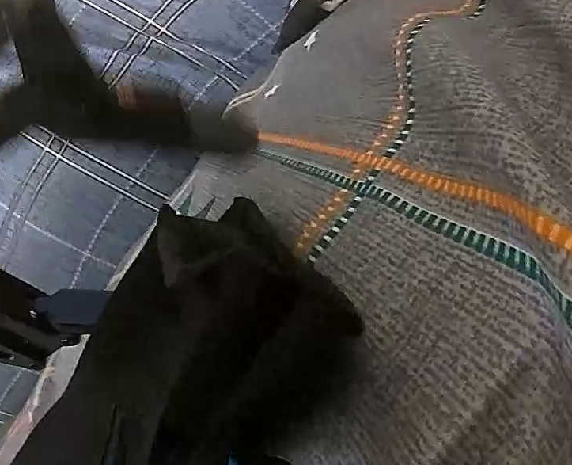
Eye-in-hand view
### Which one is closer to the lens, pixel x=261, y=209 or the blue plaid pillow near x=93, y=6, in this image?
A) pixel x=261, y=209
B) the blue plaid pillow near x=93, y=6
A) pixel x=261, y=209

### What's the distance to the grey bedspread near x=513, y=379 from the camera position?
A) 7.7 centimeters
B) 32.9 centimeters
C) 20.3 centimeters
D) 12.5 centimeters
A) 7.7 centimeters

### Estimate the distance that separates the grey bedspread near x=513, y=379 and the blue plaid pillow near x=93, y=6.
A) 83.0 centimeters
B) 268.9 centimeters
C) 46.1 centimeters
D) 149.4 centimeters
C) 46.1 centimeters

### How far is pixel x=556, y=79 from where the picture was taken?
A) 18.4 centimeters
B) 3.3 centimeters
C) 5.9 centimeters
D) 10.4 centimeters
D) 10.4 centimeters

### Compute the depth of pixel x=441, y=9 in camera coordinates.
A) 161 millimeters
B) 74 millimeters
A) 161 millimeters

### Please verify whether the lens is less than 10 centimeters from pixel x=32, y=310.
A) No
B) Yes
A) No

